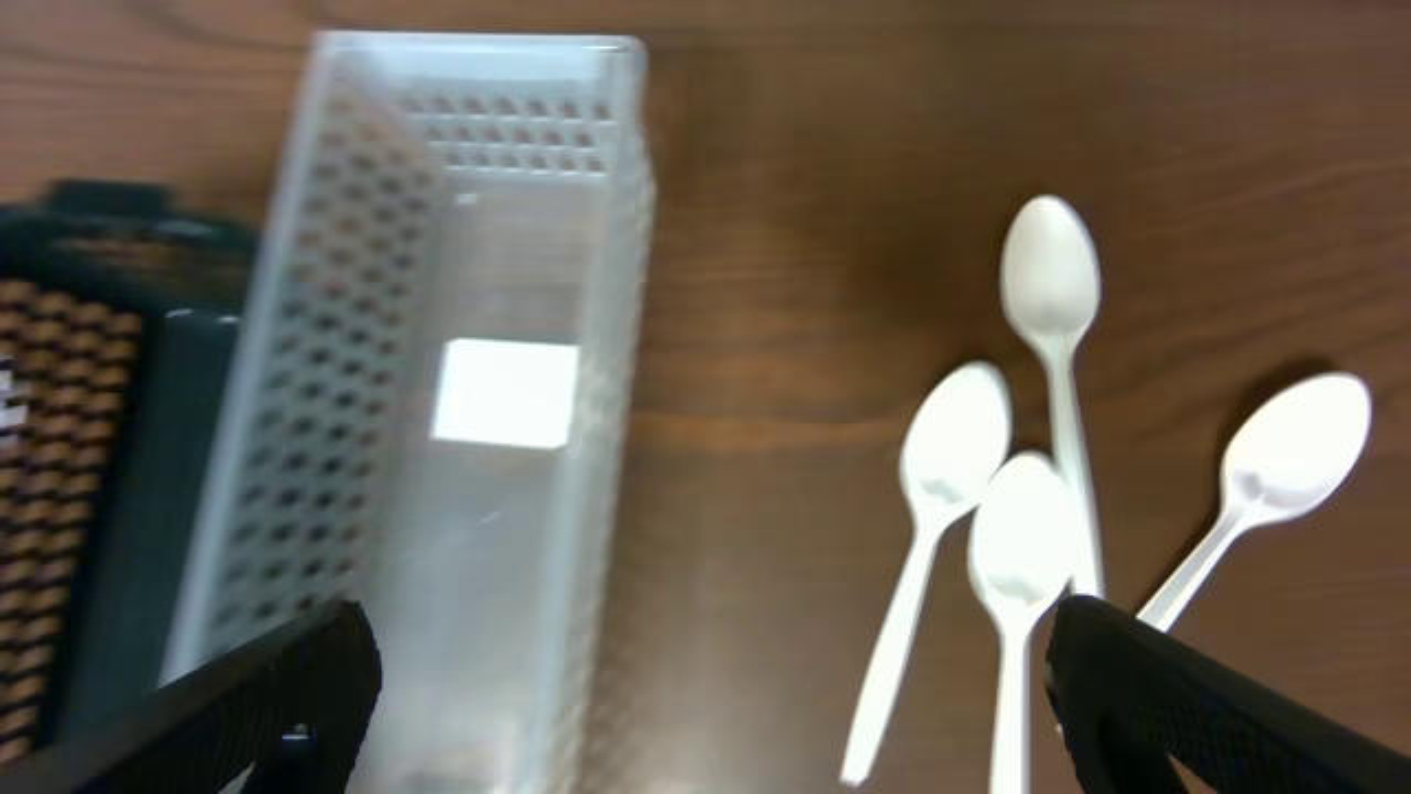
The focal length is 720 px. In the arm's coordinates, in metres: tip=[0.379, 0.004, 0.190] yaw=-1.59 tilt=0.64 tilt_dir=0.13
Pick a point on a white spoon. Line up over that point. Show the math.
White spoon: at (1295, 444)
Spot straight below the gripper: (754, 582)
Offset right in the picture ≈ 0.207 m
Offset up in the picture ≈ 0.052 m
Picture right, in the arm's axes = (cos(yaw), sin(yaw)) = (cos(-1.59), sin(-1.59)) = (-0.019, -1.000)
Picture up, in the arm's axes = (-sin(yaw), cos(yaw)) = (1.000, -0.019)
Move = offset right · picture right + offset up · picture up = 0.207 · (-0.019, -1.000) + 0.052 · (1.000, -0.019) = (0.048, -0.208) m
Target = tip + move = (0.379, 0.004) + (0.048, -0.208) = (0.427, -0.204) m
Distance to move = √(0.048² + (-0.208)²) = 0.213 m
Already lined up (within 0.02 m)? 0.213 ≥ 0.02, so no
